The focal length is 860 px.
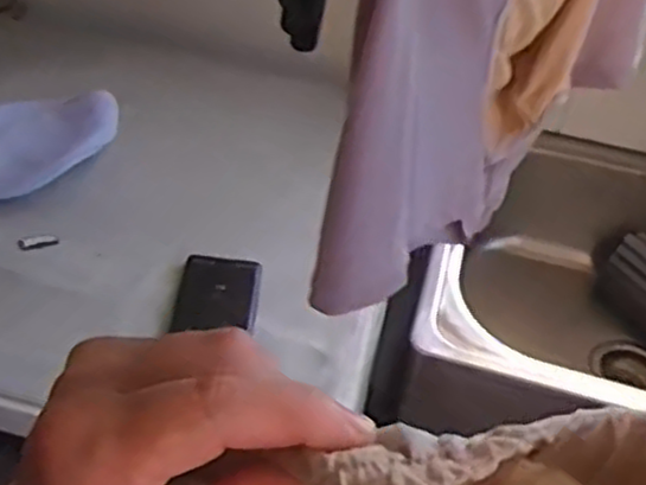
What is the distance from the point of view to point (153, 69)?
1151 millimetres

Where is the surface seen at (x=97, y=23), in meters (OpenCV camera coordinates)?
(-0.292, -0.284, 1.096)

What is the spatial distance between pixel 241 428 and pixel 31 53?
954 mm

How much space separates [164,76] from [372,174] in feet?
2.755

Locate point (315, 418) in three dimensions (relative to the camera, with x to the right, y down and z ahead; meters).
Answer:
(-0.002, 0.045, 0.223)

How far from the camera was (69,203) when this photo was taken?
0.860m

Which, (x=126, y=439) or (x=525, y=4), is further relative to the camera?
(x=525, y=4)

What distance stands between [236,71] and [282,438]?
1.010 meters

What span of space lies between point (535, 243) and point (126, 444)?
104.4 centimetres

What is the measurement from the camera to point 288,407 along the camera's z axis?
0.726 ft

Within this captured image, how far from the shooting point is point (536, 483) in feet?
0.807

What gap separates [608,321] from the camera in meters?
1.233

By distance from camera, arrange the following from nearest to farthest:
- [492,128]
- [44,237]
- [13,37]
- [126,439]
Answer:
[126,439], [492,128], [44,237], [13,37]

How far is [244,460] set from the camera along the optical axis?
9.28 inches

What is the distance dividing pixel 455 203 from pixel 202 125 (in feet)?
2.407

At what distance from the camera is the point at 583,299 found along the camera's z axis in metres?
1.228

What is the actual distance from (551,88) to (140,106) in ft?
2.454

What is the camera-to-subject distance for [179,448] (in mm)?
218

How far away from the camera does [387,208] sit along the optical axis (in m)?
0.392

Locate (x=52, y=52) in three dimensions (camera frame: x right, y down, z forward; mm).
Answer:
(-345, -242, 1080)

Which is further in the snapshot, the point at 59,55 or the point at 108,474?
the point at 59,55

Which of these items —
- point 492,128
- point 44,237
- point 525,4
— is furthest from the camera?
point 44,237
